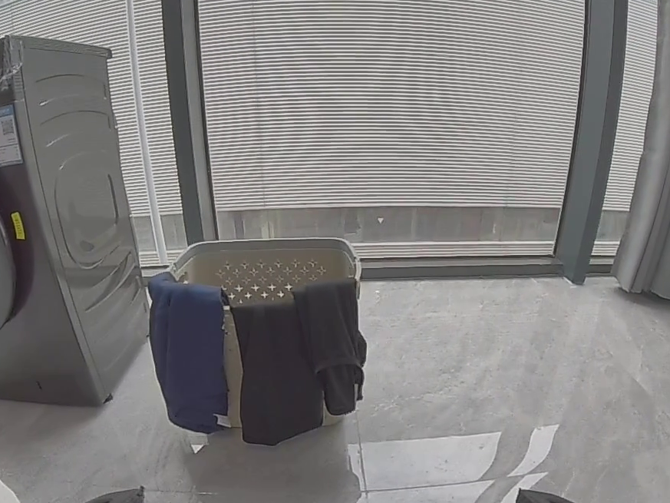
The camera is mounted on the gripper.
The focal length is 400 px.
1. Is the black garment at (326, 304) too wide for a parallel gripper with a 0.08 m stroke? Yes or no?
yes
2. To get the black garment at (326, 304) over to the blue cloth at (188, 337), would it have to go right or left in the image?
left
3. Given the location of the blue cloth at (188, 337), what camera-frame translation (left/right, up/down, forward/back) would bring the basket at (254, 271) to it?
left by 0.075 m; down by 0.127 m; back by 0.256 m
